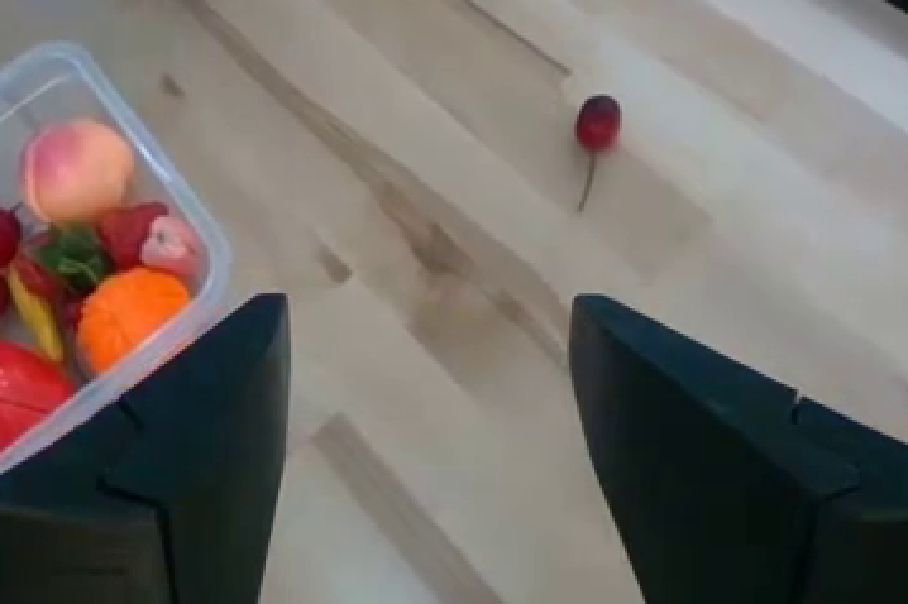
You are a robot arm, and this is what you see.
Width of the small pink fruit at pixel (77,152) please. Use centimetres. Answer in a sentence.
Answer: From the image, the width of the small pink fruit at pixel (77,152) is estimated at 5.0 cm.
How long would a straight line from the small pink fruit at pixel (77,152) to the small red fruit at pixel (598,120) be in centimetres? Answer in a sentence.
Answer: Taking depth into account, the small pink fruit at pixel (77,152) and the small red fruit at pixel (598,120) are 24.1 cm apart.
